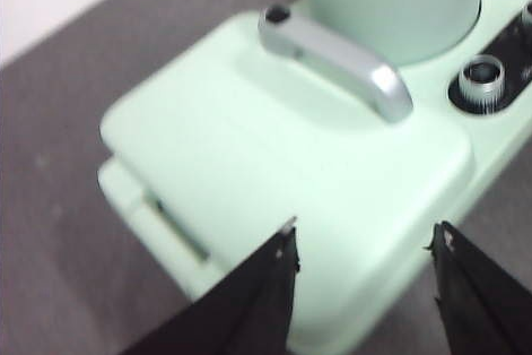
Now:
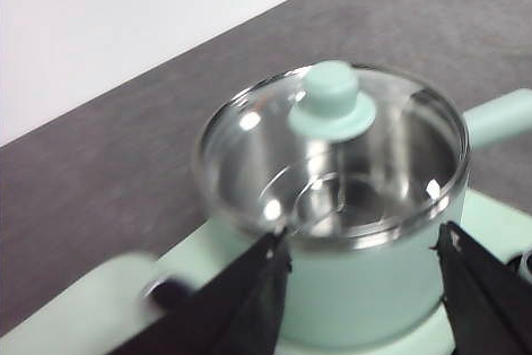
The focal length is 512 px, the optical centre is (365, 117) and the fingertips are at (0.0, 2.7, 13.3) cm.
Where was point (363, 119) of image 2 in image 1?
out of view
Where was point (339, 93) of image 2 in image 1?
out of view
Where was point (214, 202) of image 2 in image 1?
out of view
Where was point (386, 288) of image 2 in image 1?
[419, 15]
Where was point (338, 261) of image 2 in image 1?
out of view
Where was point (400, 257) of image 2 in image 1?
out of view
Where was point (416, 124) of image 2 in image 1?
out of view
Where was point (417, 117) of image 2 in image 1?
out of view
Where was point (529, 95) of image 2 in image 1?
out of view
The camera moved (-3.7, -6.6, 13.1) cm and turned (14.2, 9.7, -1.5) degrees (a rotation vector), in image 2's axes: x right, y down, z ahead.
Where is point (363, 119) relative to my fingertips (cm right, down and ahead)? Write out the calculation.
In image 1: out of view, so can't triangulate
Estimated depth: about 28.8 cm
Right of the camera = (x - centre x) * depth / focal length = (363 - 365) * 28.8 / 512 = -0.1 cm
Down from the camera = (y - centre y) * depth / focal length = (119 - 117) * 28.8 / 512 = 0.1 cm
From the fingertips = (right, down, depth) - fingertips = (-0.1, 0.1, 28.8) - (0.0, 2.7, 13.3) = (-0.1, -2.6, 15.5) cm
Would the fingertips close on that exact spot? no
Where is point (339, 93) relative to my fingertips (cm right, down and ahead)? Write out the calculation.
In image 1: out of view, so can't triangulate
Estimated depth: about 27.4 cm
Right of the camera = (x - centre x) * depth / focal length = (339 - 365) * 27.4 / 512 = -1.4 cm
Down from the camera = (y - centre y) * depth / focal length = (93 - 117) * 27.4 / 512 = -1.3 cm
From the fingertips = (right, down, depth) - fingertips = (-1.4, -1.3, 27.4) - (0.0, 2.7, 13.3) = (-1.4, -4.0, 14.1) cm
Would the fingertips close on that exact spot? no
